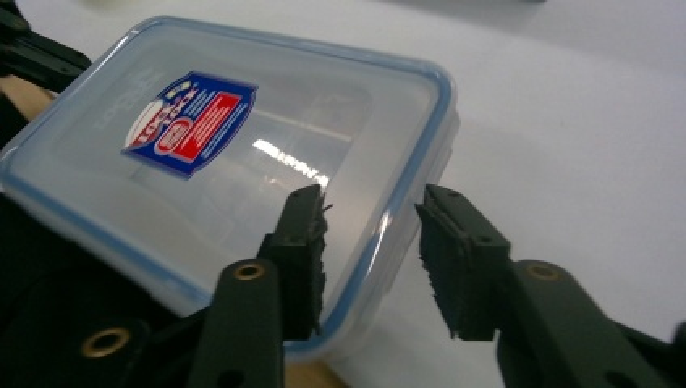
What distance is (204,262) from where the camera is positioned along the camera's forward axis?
0.123 m

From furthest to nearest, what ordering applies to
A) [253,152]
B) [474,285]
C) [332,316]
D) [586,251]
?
[586,251], [253,152], [332,316], [474,285]

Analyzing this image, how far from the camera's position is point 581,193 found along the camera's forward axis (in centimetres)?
17.7

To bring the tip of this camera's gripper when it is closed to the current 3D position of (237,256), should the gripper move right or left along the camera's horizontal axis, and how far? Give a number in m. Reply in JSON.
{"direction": "left", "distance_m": 0.045}

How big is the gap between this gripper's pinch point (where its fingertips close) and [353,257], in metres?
0.014

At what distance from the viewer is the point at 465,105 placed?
0.217m

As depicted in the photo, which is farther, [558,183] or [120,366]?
[558,183]

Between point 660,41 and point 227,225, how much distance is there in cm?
27.2

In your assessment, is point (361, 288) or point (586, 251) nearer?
point (361, 288)

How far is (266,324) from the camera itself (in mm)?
57

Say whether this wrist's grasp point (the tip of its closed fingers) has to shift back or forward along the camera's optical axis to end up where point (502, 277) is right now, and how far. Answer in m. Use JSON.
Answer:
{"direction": "back", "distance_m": 0.039}

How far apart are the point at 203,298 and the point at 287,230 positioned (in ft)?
0.142

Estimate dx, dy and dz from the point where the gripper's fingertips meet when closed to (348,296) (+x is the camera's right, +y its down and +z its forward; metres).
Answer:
(-0.007, 0.024, -0.002)

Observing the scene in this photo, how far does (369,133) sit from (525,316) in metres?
0.089

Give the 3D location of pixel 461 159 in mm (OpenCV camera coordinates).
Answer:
(68, -20, 199)

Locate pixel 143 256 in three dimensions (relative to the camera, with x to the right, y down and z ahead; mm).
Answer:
(-73, 22, 128)

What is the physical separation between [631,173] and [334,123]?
0.156m

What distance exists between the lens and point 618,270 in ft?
0.514

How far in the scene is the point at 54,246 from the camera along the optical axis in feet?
0.733

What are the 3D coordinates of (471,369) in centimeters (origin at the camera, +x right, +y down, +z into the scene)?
(5.7, 7.6, 15.2)

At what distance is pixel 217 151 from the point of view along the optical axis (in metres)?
0.141

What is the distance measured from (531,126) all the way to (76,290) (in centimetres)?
28.6

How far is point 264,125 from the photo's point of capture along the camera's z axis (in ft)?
0.471

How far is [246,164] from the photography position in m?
0.136

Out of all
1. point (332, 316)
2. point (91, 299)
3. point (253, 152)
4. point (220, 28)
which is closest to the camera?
point (332, 316)

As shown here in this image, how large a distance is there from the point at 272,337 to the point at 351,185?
3.07 inches

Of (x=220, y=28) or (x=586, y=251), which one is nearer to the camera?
(x=586, y=251)
